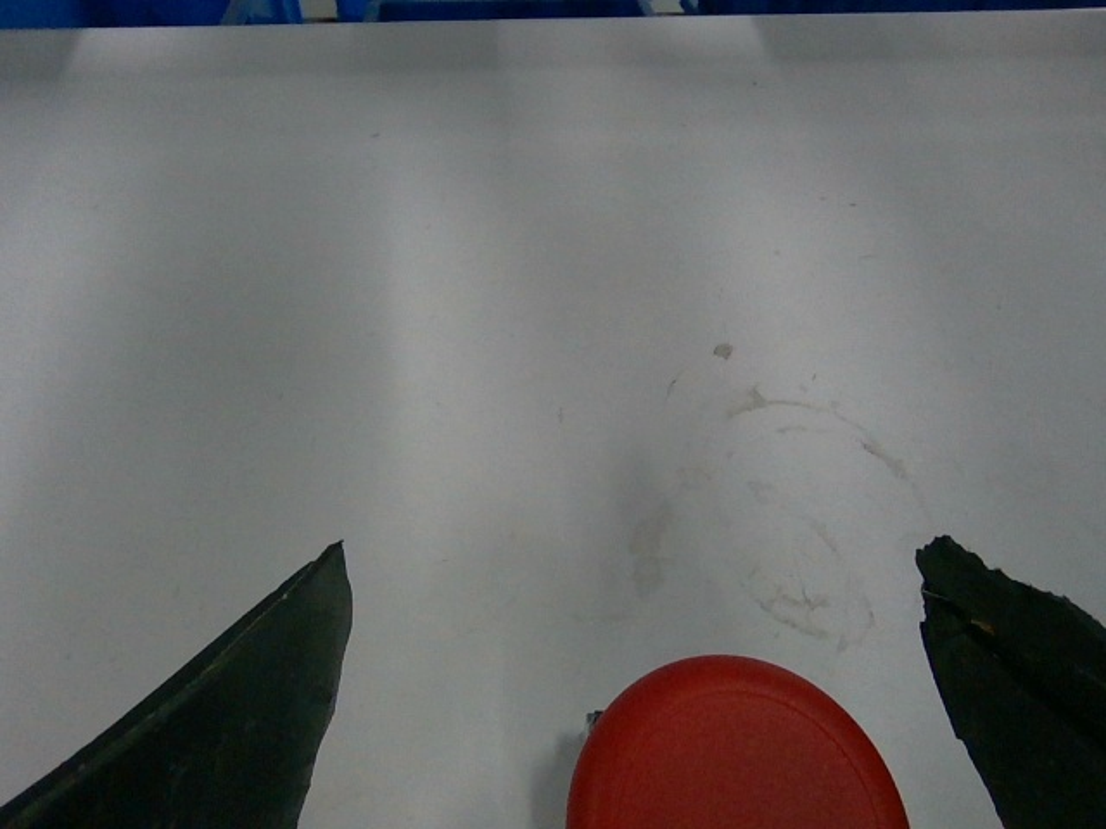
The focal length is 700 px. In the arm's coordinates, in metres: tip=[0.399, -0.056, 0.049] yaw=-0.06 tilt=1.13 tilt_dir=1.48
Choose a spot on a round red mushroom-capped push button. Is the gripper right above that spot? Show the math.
Round red mushroom-capped push button: pixel (740, 753)
Going straight down, the gripper lands at: (598, 693)
Gap right in the picture ≈ 0.010 m
Gap up in the picture ≈ -0.023 m
Picture right, in the arm's axes = (cos(yaw), sin(yaw)) = (cos(-0.06), sin(-0.06)) = (0.998, -0.060)
Picture up, in the arm's axes = (-sin(yaw), cos(yaw)) = (0.060, 0.998)
Move = gap right × picture right + gap up × picture up = 0.010 × (0.998, -0.060) + (-0.023) × (0.060, 0.998) = (0.009, -0.024) m
Goal = tip + move = (0.399, -0.056) + (0.009, -0.024) = (0.408, -0.080) m
Length of the move = √(0.009² + (-0.024)²) = 0.026 m
Lined up (within 0.02 m)? 0.026 ≥ 0.02, so no
